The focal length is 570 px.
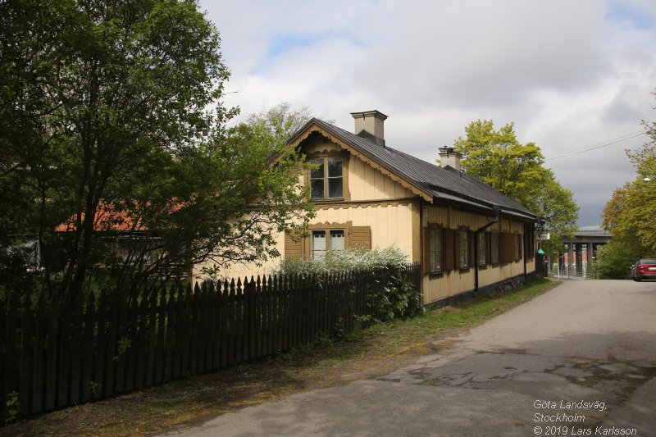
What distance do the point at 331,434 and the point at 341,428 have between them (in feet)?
0.62

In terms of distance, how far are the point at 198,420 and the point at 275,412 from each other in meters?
0.81

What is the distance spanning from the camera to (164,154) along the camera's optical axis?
7070 millimetres

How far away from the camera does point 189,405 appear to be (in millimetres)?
6621

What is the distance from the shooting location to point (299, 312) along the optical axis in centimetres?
1009

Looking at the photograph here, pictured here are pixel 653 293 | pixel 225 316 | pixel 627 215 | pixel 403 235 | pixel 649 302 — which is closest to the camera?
pixel 225 316

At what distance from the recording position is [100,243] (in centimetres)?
686

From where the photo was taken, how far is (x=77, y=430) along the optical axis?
222 inches

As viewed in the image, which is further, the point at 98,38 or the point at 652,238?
the point at 652,238

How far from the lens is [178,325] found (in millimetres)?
7613

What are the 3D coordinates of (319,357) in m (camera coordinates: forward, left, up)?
(9.69, 0.15, -2.36)

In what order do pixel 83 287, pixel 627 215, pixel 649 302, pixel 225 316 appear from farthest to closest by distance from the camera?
pixel 627 215 → pixel 649 302 → pixel 225 316 → pixel 83 287

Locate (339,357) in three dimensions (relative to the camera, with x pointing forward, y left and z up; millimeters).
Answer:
(9766, -189, -2382)

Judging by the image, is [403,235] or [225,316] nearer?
[225,316]

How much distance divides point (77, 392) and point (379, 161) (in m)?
10.9

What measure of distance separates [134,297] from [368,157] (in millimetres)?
9990

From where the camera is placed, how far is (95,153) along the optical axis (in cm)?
680

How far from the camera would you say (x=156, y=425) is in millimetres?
5816

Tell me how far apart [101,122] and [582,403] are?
6.26 m

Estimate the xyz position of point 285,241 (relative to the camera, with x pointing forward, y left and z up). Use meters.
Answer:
(17.59, 1.30, -0.71)

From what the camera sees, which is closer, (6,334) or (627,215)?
(6,334)

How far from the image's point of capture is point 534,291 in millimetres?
25641

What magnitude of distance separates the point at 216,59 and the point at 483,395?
5348 millimetres
